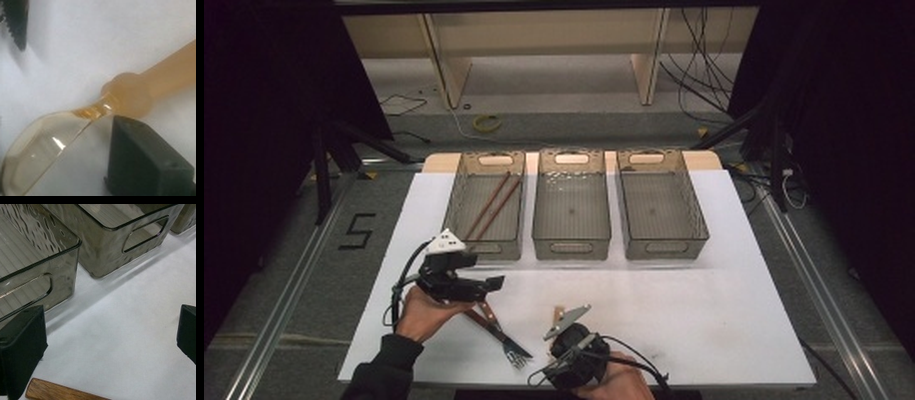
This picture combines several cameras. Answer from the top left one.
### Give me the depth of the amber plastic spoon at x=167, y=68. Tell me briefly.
The amber plastic spoon at x=167, y=68 has a depth from the camera of 0.11 metres.

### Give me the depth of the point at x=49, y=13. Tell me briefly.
The point at x=49, y=13 has a depth from the camera of 0.13 metres.

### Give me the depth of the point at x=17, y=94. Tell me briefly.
The point at x=17, y=94 has a depth from the camera of 0.12 metres.

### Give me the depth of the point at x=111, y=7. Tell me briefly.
The point at x=111, y=7 has a depth from the camera of 0.13 metres.

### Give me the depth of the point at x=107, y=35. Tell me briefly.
The point at x=107, y=35 has a depth from the camera of 0.13 metres.

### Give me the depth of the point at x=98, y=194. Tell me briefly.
The point at x=98, y=194 has a depth from the camera of 0.11 metres.

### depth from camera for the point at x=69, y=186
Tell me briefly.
The distance between the lens and the point at x=69, y=186 is 0.11 metres.

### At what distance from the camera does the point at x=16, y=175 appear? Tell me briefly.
From the viewpoint of this photo, the point at x=16, y=175 is 0.09 metres away.

